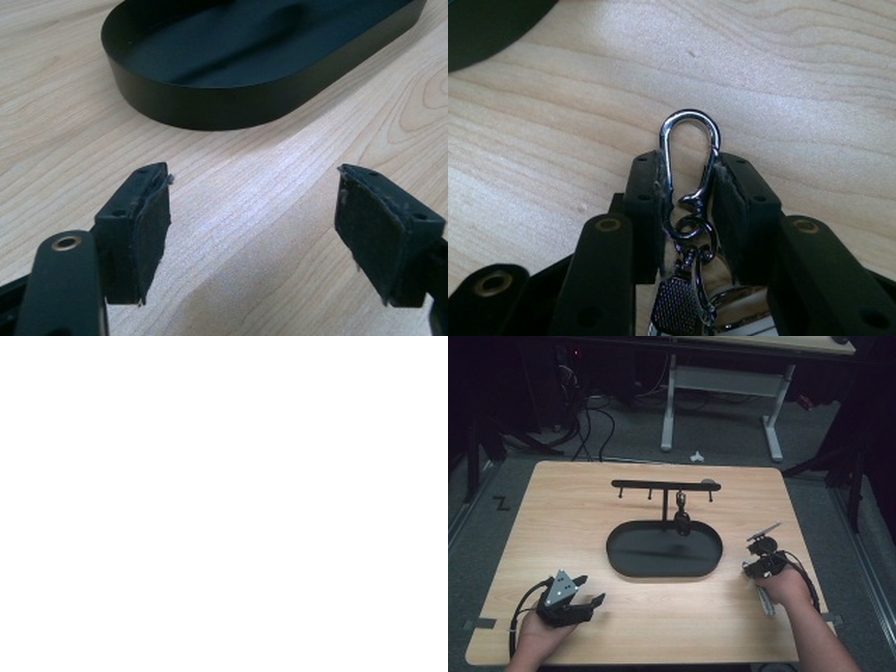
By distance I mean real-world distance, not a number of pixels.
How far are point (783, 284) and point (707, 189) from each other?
3.4 centimetres

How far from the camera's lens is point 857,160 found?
111 mm

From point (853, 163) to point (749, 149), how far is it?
3.8cm

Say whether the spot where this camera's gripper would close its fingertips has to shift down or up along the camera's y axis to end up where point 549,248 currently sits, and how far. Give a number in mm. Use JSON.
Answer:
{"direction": "down", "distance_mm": 23}

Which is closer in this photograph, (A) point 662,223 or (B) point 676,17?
(A) point 662,223

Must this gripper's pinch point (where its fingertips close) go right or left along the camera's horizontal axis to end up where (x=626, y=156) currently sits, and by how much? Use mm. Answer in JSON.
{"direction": "left", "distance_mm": 22}

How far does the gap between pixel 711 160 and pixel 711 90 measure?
0.083 ft

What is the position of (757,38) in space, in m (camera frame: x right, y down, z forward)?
(0.031, -0.047, 0.110)

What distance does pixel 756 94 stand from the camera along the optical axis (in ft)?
0.361

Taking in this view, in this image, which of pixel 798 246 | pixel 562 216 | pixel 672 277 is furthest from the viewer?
pixel 562 216

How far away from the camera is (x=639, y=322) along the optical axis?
9.7 centimetres

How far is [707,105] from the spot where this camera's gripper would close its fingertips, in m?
0.030

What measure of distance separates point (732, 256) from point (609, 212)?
0.112ft

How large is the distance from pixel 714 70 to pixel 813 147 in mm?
45

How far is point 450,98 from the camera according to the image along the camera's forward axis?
0.108 meters

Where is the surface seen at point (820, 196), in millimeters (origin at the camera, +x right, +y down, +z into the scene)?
(54, 10, 111)

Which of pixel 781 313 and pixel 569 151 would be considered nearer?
pixel 781 313

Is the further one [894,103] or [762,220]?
[894,103]

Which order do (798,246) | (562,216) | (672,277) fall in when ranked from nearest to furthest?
(798,246), (672,277), (562,216)

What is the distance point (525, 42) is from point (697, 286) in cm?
10.2

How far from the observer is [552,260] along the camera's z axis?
0.109 m

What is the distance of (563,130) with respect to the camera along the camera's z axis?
109 millimetres

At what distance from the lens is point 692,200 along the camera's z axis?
92 millimetres

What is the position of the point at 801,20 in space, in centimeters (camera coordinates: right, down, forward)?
(4.7, -5.3, 11.0)

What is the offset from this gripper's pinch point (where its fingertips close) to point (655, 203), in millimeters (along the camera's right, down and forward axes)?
(-9, 2, -38)

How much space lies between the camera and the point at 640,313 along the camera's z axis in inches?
3.69

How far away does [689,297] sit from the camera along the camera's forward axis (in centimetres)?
8.7
